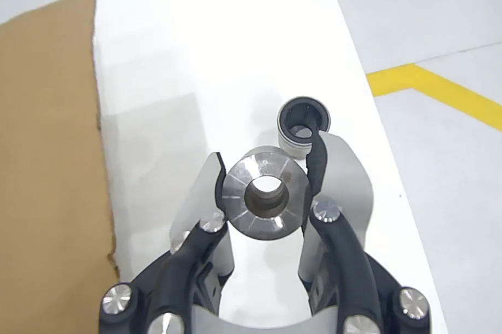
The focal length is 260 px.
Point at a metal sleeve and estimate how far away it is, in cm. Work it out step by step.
Pixel: (233, 200)
Edge pixels: (236, 163), (297, 228)
Size in the image = √((297 - 236)² + (228 - 163)²) = 89 px
True size ≈ 3.6 cm
Depth = focal length × true size / size in the image = 260 × 3.6 / 89 = 10.5 cm
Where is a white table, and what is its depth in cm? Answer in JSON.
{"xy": [241, 58], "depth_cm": 34.7}
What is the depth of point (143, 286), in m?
0.08
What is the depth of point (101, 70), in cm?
35.9
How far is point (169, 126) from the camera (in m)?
0.34
